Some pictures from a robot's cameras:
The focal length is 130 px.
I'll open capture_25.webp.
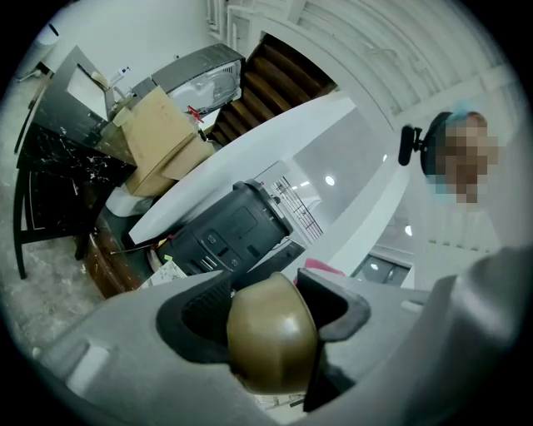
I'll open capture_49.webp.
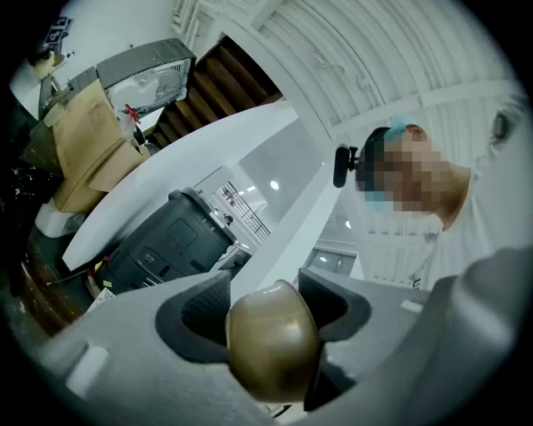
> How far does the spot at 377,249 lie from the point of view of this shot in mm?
1833 millimetres
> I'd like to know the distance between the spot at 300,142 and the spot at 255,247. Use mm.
4707 millimetres
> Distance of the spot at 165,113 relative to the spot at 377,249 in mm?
4573 millimetres
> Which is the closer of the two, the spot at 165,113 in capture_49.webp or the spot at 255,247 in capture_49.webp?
The spot at 165,113 in capture_49.webp
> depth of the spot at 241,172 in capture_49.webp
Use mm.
5449 millimetres
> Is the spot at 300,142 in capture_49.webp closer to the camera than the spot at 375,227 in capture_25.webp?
No
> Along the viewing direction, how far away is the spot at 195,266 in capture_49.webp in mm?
727 millimetres
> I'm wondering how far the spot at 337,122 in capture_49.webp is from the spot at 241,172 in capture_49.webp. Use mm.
4720 millimetres
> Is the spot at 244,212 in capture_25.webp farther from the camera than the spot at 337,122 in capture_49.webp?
No
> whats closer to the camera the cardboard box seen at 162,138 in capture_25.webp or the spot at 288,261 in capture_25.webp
The cardboard box seen at 162,138 in capture_25.webp
